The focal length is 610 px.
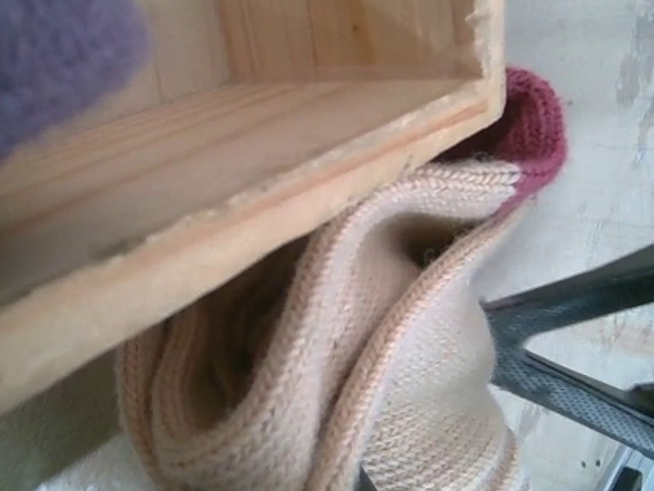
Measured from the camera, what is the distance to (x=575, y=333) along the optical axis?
296mm

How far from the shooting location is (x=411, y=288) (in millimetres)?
82

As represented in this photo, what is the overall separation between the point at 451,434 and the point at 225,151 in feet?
0.211

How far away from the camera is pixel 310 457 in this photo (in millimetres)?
67

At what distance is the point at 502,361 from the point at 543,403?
0.016m

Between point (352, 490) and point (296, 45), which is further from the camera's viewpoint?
point (296, 45)

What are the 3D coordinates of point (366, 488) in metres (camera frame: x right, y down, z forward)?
(0.004, 0.028, 0.070)

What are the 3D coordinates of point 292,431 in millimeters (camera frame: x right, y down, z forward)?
(-4, 19, 63)

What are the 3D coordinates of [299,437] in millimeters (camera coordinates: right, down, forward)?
(-3, 20, 64)

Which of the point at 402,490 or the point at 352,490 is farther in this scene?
the point at 402,490

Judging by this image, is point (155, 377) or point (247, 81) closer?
point (155, 377)

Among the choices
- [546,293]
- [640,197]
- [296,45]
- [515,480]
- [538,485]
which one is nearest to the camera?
[296,45]

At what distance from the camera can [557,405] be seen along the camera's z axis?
153mm

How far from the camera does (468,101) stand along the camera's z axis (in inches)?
2.87

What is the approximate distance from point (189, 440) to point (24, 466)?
0.042 m

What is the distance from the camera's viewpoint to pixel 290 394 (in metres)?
0.062

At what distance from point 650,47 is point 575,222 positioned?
0.114 metres

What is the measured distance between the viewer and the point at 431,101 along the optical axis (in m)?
0.068

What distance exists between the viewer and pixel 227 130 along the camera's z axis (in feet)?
0.227

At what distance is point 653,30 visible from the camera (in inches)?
12.41

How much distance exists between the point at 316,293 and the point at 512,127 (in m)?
0.042

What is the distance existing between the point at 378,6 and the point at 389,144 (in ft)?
0.092

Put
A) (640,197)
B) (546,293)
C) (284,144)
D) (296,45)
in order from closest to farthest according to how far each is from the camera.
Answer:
(284,144), (296,45), (546,293), (640,197)
